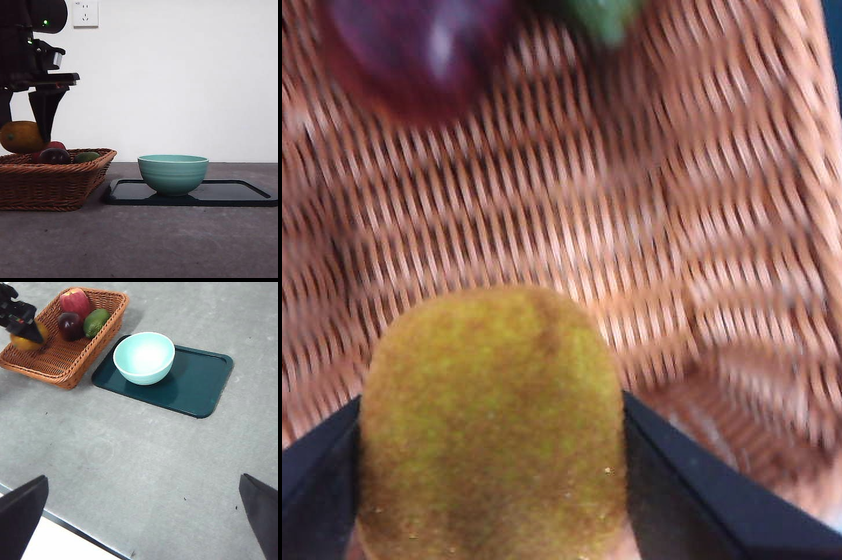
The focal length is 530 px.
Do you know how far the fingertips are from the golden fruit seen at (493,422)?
2.8cm
